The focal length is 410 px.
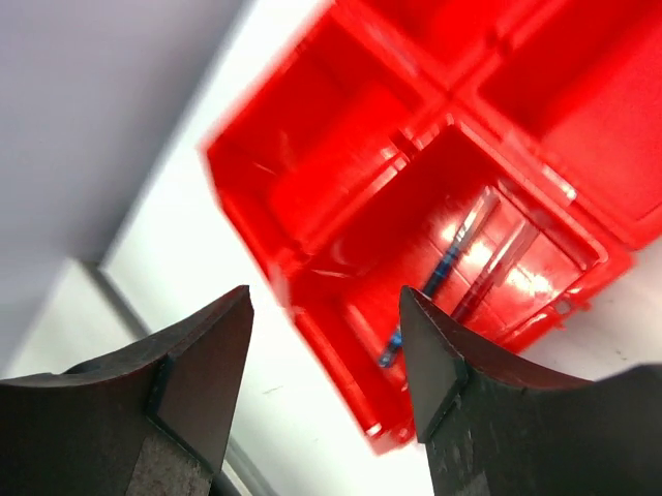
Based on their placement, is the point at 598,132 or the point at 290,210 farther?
the point at 290,210

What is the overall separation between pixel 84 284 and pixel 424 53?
43.6 centimetres

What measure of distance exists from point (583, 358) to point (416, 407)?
17.6cm

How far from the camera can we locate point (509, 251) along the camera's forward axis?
26.0 cm

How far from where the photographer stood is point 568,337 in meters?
0.243

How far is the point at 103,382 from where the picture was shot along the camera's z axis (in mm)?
61

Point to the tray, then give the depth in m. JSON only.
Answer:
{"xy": [311, 175], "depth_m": 0.343}

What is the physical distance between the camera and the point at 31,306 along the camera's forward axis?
475mm

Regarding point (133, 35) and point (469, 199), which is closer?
point (469, 199)

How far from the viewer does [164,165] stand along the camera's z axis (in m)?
0.437

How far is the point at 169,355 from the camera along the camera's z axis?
83 mm

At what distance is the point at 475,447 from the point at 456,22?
0.320 meters

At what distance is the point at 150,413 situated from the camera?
7.2cm

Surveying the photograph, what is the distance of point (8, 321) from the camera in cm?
46.5

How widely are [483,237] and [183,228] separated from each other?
0.289 metres

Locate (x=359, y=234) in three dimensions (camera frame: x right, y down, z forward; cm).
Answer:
(1.2, -0.7, 25.6)

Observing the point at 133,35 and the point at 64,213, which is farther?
the point at 64,213

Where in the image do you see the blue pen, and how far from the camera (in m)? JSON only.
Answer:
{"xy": [440, 272], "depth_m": 0.276}

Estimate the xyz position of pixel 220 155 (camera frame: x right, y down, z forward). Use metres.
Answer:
(-0.090, -0.068, 0.307)
